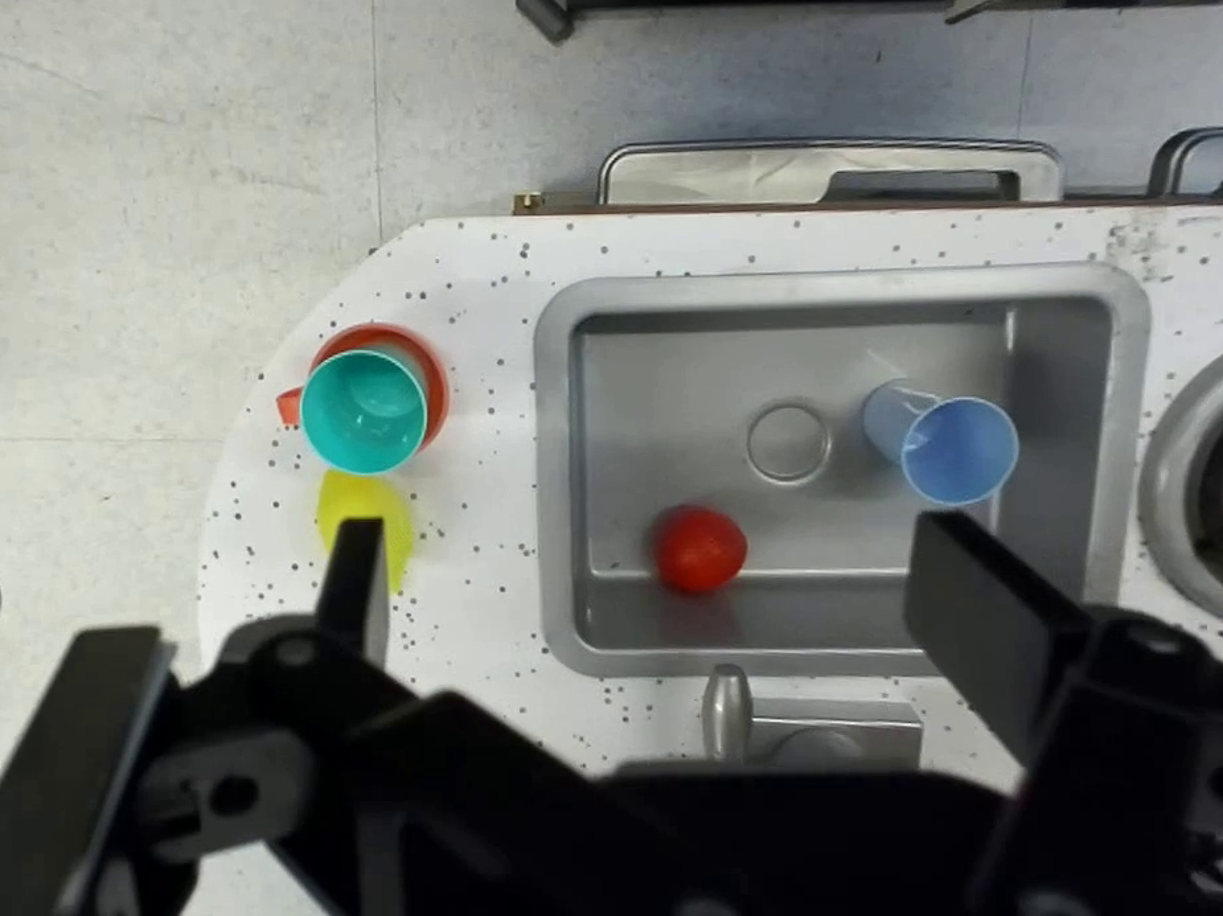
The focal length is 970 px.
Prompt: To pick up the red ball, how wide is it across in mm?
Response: 46 mm

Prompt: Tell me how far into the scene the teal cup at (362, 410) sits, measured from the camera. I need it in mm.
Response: 424 mm

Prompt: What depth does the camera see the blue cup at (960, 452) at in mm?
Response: 408 mm

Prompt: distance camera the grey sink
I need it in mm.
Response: 471 mm

